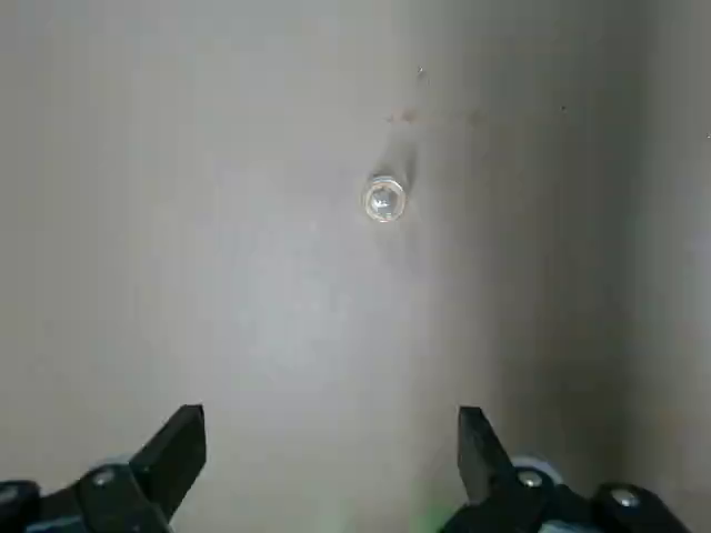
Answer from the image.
depth of the surface at (379, 446)
Answer in mm. Answer in a sentence. Answer: The distance from the camera to the surface at (379, 446) is 636 millimetres.
From this vantage point, how far off is the surface at (173, 303)? Answer in mm. Answer in a sentence. Answer: The depth of the surface at (173, 303) is 607 millimetres.
what depth is the surface at (269, 300) at
Answer in mm. Answer in a sentence. Answer: In this image, the depth of the surface at (269, 300) is roughly 599 millimetres.
